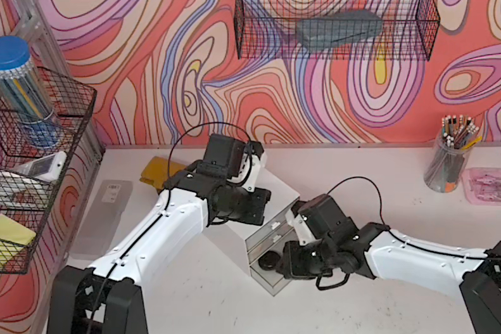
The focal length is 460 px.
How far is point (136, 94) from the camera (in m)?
1.138
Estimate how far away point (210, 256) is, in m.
1.033
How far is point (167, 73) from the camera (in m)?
1.097
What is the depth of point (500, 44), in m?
1.050
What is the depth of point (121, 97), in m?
1.145
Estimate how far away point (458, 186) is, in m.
1.140
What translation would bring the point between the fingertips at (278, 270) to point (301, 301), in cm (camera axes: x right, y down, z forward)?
4.7, 6.9, 3.4
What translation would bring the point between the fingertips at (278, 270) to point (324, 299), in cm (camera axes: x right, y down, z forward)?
9.4, 6.4, 3.0
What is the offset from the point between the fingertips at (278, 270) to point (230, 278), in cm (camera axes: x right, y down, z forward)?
-10.3, 2.6, 5.9
